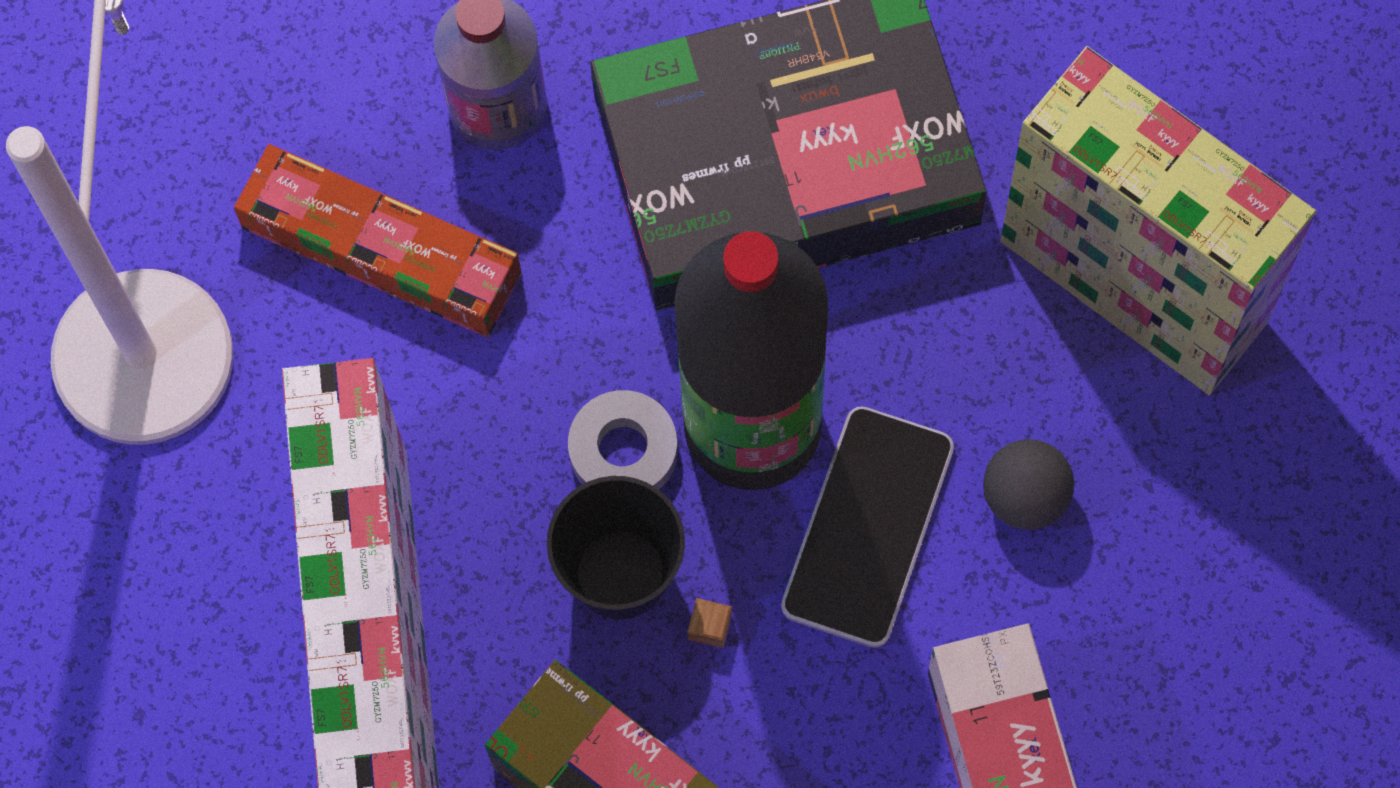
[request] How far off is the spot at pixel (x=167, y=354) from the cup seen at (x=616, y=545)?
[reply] About 1.0 ft
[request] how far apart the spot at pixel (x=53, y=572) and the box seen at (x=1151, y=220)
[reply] About 2.4 ft
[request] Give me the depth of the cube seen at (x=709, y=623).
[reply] About 6.9 ft
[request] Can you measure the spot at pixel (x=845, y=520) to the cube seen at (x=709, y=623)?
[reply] About 0.4 ft
